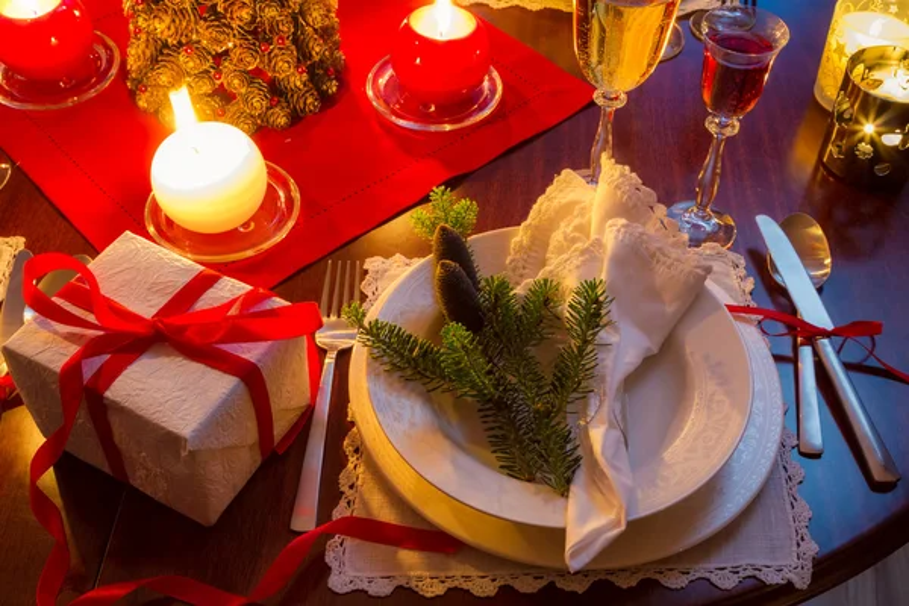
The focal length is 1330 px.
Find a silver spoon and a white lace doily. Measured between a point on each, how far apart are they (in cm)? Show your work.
Silver spoon: pixel (806, 367), depth ~ 91.2 cm
White lace doily: pixel (494, 573), depth ~ 80.9 cm
Difference in the image plane ~ 24.8 cm
Depth difference = 91.2 - 80.9 = 10.3 cm
Distance = sqrt(difference in the image plane**2 + depth difference**2) = sqrt(24.8**2 + 10.3**2) = 26.9 cm
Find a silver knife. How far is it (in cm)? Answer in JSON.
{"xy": [827, 352], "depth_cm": 91.9}
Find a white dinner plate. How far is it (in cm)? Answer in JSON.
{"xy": [638, 532], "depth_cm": 81.3}
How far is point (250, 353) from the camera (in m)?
0.823
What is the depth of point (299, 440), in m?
0.882
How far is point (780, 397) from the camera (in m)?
0.883
